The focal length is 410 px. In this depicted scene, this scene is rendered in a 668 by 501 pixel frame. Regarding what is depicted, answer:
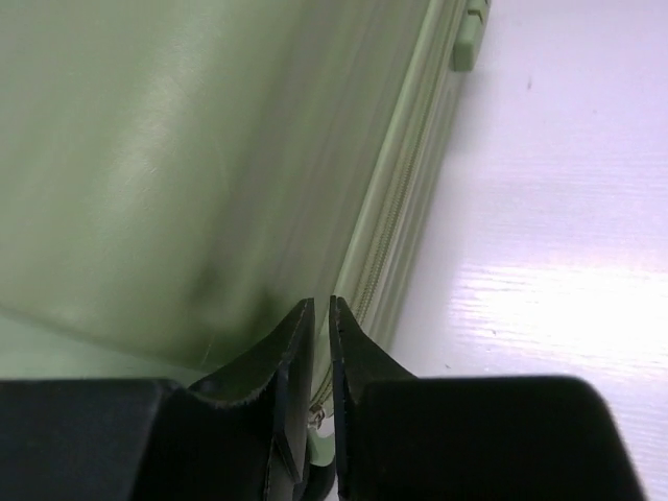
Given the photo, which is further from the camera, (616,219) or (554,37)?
(554,37)

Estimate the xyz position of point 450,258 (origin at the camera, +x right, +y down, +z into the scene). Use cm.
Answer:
(8.6, 0.4, 31.1)

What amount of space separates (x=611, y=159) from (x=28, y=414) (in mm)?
360

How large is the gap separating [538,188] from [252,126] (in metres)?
0.259

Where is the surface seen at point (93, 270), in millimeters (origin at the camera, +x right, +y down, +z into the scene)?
(-61, 4, 102)

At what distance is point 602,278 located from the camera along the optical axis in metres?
0.270

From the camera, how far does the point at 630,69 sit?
32.4 centimetres

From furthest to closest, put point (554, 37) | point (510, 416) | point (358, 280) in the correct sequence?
point (554, 37) → point (358, 280) → point (510, 416)

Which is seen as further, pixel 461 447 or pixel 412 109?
pixel 412 109

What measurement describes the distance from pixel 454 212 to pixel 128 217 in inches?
10.41

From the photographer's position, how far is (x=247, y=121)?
4.78 inches

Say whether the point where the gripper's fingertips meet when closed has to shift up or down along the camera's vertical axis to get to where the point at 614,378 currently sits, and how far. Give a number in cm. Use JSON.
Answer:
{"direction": "down", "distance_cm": 5.6}

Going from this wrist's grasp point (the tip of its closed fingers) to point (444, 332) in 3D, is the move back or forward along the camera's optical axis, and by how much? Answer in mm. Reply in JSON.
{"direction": "forward", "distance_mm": 141}

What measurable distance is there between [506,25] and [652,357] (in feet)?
1.027

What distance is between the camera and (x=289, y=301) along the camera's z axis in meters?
0.155

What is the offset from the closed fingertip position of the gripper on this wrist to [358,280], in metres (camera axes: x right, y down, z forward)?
(0.016, -0.006, 0.050)

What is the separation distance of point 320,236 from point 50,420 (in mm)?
138

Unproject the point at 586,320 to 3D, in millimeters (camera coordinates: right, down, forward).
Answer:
(161, 43, 263)

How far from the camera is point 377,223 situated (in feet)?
0.679

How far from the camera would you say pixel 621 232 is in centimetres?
27.7

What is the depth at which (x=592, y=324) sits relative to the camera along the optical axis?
262 millimetres

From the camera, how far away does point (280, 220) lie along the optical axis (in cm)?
14.2

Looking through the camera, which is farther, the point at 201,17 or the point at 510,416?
the point at 201,17

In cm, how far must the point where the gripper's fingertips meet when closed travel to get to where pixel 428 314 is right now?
16.8

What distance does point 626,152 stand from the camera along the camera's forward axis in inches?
11.74

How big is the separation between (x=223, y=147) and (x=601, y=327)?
257mm

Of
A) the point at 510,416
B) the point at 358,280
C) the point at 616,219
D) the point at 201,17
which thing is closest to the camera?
the point at 510,416
